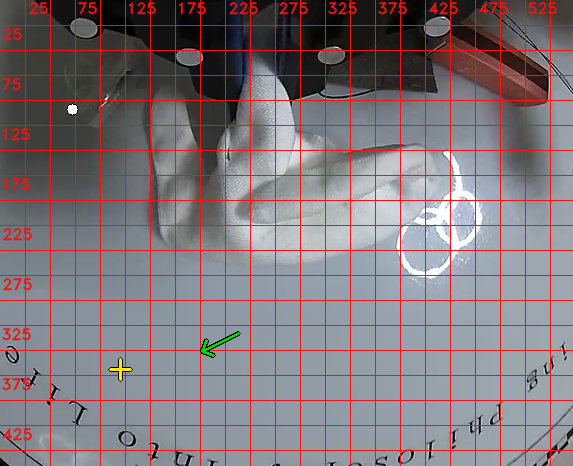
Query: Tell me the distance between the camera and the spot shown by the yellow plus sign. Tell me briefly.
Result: Approximately 0.126m.
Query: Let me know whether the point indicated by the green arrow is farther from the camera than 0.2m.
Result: no
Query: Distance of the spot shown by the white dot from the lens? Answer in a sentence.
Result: The camera is 0.111m from the spot shown by the white dot.
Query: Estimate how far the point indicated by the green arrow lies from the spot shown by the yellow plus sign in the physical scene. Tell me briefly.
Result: Approximately 0.039m.
